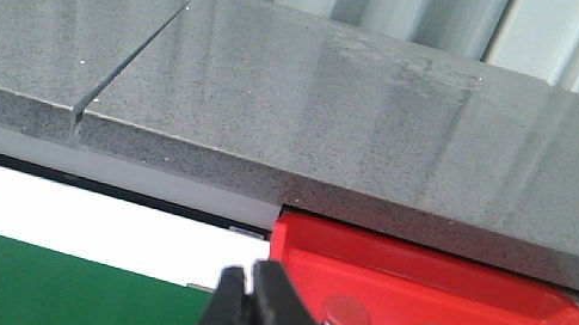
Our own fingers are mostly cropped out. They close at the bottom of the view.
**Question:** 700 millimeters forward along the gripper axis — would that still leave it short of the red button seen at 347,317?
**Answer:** no

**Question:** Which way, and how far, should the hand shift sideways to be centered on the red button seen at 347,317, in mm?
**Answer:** right: 69

